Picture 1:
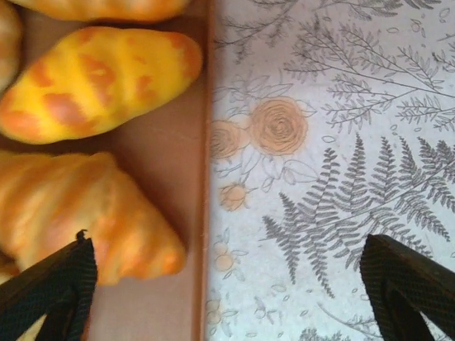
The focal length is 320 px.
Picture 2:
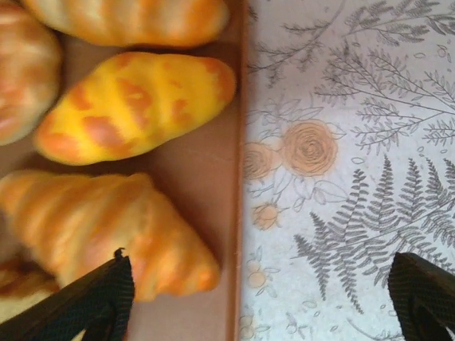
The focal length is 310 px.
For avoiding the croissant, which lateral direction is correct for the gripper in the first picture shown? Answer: right
